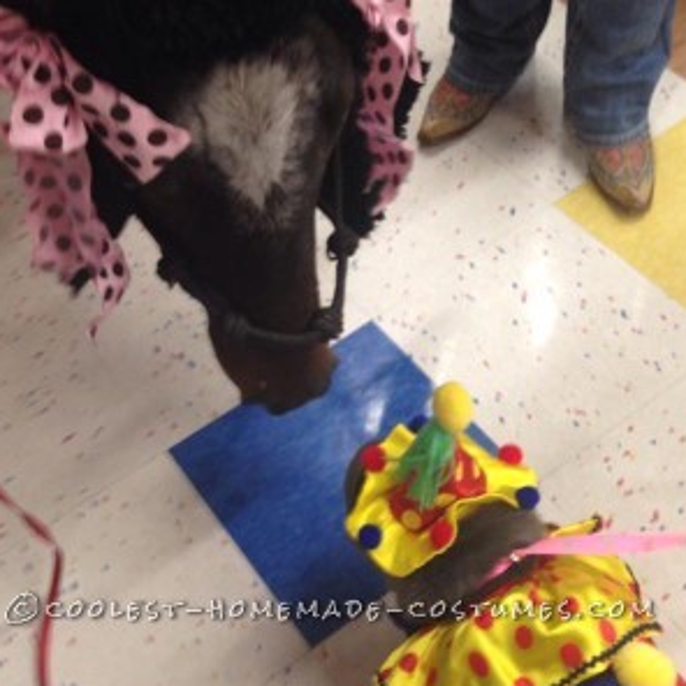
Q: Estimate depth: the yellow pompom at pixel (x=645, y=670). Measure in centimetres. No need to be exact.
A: Roughly 115 cm
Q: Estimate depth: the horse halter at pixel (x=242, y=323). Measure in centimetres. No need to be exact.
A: Roughly 132 cm
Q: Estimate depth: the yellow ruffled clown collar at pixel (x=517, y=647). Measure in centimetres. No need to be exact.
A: Roughly 119 cm
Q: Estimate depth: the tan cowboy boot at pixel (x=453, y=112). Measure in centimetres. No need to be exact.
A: Roughly 197 cm
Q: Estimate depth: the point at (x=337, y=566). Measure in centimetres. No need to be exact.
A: Roughly 153 cm
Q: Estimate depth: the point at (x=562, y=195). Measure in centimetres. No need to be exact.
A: Roughly 190 cm
